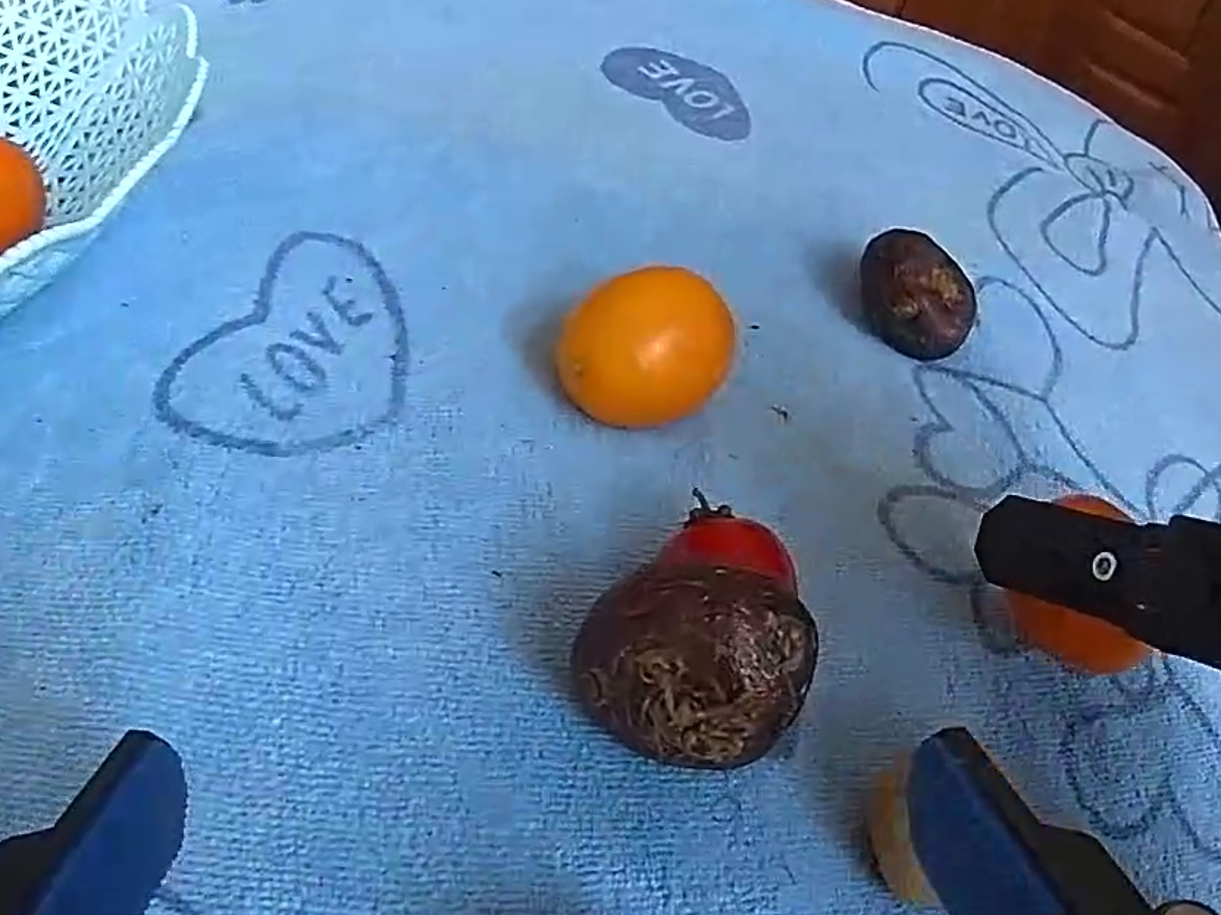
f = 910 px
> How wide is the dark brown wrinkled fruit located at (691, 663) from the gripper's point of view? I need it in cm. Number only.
4.0
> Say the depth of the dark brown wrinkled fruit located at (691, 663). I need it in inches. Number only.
5.6
